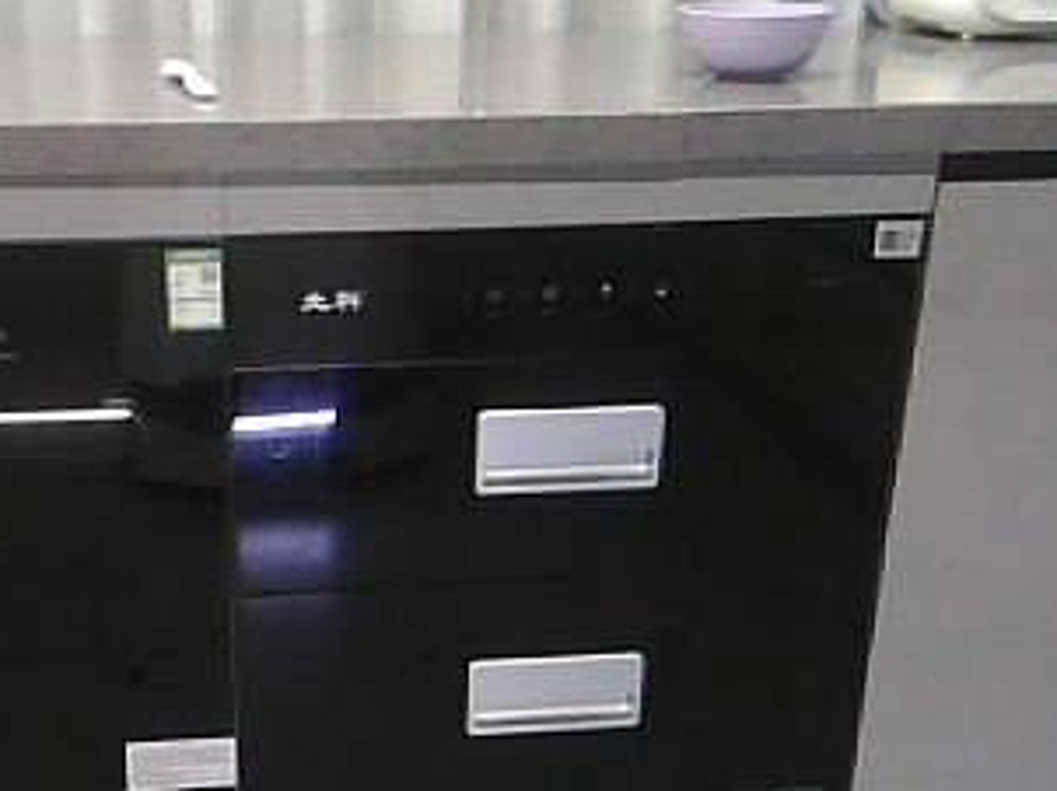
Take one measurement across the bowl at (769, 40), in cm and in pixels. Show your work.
Actual size ≈ 11.0 cm
Opposite edges: (687, 40), (820, 40)
Size in pixels = 820 - 687 = 133 px
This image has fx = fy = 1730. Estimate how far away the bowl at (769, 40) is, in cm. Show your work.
Depth = focal length · actual size / size in pixels = 1730 · 11.0 / 133 = 143.1 cm
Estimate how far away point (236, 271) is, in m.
1.373
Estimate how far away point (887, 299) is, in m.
1.450
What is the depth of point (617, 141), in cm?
135.7
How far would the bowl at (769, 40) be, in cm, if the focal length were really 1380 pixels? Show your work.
Depth = focal length · actual size / size in pixels = 1380 · 11.0 / 133 = 114.1 cm
